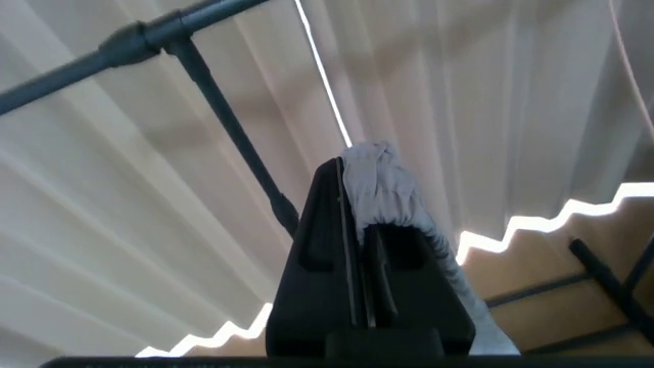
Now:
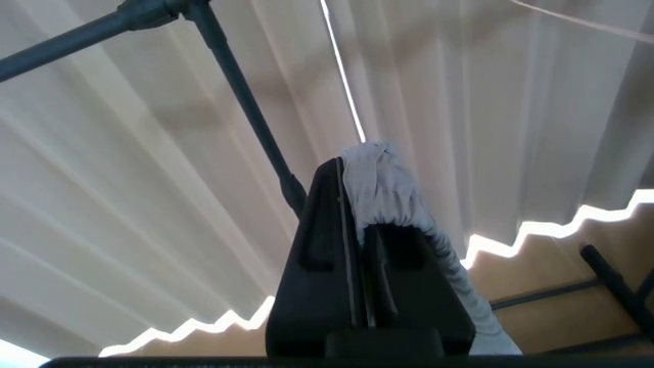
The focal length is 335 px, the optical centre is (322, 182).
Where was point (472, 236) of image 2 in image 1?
[462, 233]
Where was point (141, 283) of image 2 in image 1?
[139, 300]
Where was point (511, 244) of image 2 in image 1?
[500, 240]
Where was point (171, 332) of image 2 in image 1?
[169, 350]
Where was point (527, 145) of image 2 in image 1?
[512, 147]
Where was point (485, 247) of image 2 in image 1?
[476, 244]
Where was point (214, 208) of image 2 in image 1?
[208, 223]
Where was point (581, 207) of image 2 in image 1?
[568, 201]
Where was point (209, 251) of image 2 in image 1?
[206, 265]
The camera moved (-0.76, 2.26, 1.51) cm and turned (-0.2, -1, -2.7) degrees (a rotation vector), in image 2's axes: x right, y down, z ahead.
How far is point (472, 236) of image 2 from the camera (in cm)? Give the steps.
In image 1: (462, 233)
Lens distortion: small
Without the rotation = (462, 233) rotated by (0.2, 1, 2.7) degrees = (466, 239)
Parallax in x = 466 - 472 = -6 px, too small to triangulate
Depth by eye ~ 110.5 cm
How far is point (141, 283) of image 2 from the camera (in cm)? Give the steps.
In image 1: (139, 300)
Lens distortion: small
Without the rotation = (139, 300) rotated by (0.2, 1, 2.7) degrees = (141, 289)
Parallax in y = 289 - 283 = 6 px, too small to triangulate
Depth by eye ~ 103.3 cm
